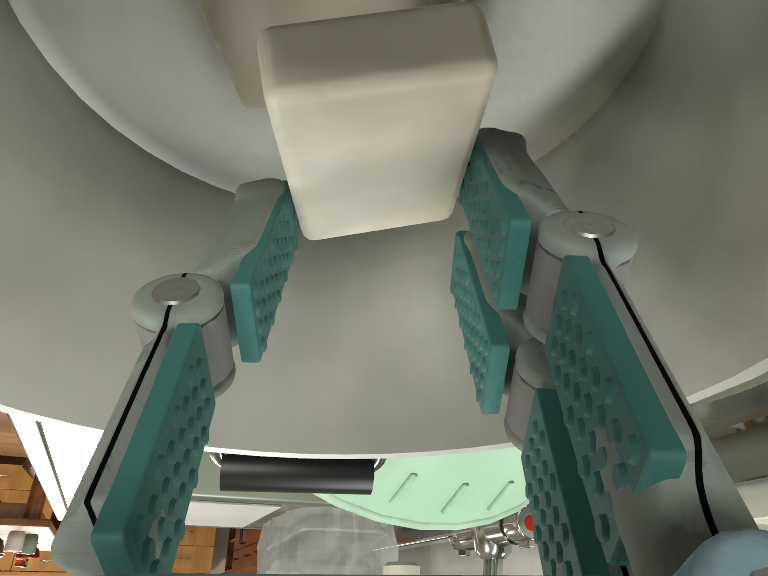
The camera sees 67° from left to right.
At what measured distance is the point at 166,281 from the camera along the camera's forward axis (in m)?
0.10

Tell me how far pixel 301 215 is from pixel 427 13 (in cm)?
5.5

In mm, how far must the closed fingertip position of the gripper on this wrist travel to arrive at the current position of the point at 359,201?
12

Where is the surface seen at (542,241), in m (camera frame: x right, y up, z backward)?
(0.025, 0.007, -0.090)

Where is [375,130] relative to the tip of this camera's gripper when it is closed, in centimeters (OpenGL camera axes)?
(0.0, 2.0, 2.4)

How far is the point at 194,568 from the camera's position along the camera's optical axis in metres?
4.52

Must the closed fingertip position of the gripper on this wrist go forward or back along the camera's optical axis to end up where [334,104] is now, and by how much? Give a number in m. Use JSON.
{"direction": "back", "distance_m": 0.034}

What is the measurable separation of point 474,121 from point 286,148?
36 mm

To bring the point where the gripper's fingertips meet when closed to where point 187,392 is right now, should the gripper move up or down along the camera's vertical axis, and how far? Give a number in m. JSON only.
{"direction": "down", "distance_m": 0.024}

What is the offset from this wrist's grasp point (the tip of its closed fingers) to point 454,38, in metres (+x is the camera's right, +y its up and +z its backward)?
(0.013, 0.033, 0.034)

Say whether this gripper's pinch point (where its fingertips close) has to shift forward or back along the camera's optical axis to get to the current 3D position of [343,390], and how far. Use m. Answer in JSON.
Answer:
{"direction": "forward", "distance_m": 0.061}

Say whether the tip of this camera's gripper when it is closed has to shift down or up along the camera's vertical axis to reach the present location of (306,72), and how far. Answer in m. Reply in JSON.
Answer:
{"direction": "up", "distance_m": 0.026}

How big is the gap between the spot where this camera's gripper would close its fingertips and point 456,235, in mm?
26

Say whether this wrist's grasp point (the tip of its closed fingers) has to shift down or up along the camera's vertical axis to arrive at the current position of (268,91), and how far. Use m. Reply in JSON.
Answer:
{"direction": "up", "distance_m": 0.023}

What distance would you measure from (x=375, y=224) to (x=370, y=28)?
0.186ft

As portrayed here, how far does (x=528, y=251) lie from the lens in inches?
4.09

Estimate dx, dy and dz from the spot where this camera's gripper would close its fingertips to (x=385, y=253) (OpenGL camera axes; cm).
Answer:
(0.2, 0.4, -8.4)

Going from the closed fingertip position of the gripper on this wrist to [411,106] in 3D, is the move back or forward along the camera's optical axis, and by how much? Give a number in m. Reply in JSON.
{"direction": "back", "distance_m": 0.029}

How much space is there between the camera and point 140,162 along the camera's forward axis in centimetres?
19.0

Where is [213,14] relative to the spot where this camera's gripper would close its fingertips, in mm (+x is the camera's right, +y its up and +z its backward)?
(-38, 54, -3)
